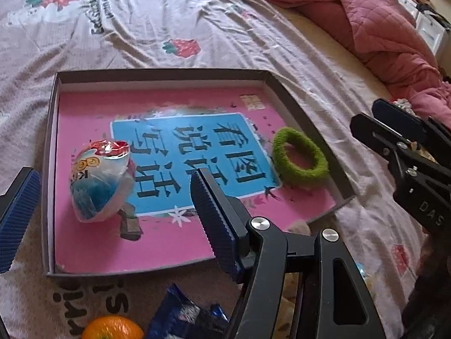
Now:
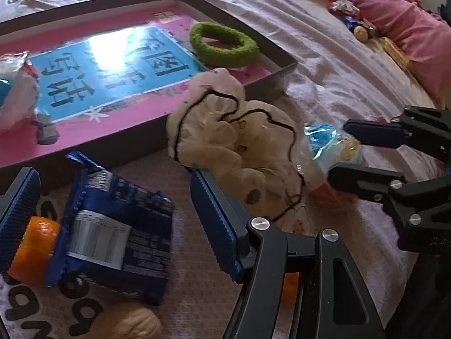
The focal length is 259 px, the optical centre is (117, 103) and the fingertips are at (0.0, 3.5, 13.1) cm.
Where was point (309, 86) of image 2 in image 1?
[355, 210]
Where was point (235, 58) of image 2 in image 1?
[307, 180]
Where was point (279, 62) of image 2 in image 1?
[342, 190]
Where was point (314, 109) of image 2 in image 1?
[352, 237]
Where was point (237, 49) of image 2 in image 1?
[312, 171]
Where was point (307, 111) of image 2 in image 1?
[346, 238]
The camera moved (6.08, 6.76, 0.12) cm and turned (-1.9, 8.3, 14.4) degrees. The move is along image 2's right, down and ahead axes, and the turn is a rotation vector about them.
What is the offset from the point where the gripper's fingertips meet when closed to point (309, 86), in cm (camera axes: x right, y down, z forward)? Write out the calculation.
Match in image 1: (355, 210)
Lens distortion: too large to triangulate
Depth by eye ≈ 21.9 cm
Right of the camera ≈ 20.3 cm
Down from the camera ≈ -1.8 cm
Offset = (right, down, depth) - fingertips = (20.3, -1.8, 21.9) - (0.0, 3.5, 13.1) = (20.3, -5.3, 8.8) cm
Would closing now pinch that exact spot? no
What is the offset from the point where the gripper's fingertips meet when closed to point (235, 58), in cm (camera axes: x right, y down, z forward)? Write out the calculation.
Match in image 1: (307, 180)
Lens distortion: too large to triangulate
Depth by eye ≈ 22.9 cm
Right of the camera ≈ 11.3 cm
Down from the camera ≈ -4.3 cm
Offset = (right, down, depth) - fingertips = (11.3, -4.3, 22.9) - (0.0, 3.5, 13.1) = (11.3, -7.8, 9.8) cm
Would closing now pinch that exact spot? no
